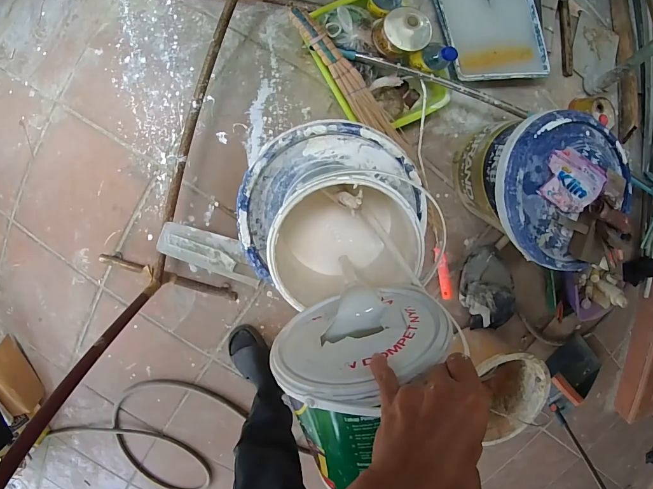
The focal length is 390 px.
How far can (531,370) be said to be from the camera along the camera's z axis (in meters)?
0.93

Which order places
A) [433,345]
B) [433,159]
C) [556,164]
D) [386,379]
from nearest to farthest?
1. [386,379]
2. [433,345]
3. [556,164]
4. [433,159]

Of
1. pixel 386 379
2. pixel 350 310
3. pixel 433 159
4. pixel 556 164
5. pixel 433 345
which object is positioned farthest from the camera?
pixel 433 159

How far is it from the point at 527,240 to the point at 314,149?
0.40 metres

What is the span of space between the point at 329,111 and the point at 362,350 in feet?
2.33

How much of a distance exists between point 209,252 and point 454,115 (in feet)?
2.32

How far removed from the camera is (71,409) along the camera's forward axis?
111.7 cm

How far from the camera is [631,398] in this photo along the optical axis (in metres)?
1.09

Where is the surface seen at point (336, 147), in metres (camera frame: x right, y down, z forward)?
(0.017, -0.153, 0.601)

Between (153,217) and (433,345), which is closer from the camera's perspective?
(433,345)

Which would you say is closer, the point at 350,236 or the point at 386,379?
the point at 386,379

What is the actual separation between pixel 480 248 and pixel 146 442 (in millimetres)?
1283

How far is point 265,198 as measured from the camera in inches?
24.18

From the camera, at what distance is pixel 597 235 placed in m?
0.59

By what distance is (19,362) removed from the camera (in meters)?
1.01

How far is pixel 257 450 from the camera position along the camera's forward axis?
2.217 ft

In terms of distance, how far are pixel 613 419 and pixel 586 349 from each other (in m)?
0.54

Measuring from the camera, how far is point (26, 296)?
0.99m

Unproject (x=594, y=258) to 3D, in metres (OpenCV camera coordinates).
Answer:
(0.508, 0.007, 0.613)

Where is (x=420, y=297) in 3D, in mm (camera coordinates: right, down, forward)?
(101, 55, 408)

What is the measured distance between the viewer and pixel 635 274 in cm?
102.9

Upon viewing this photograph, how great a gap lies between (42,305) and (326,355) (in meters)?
1.13
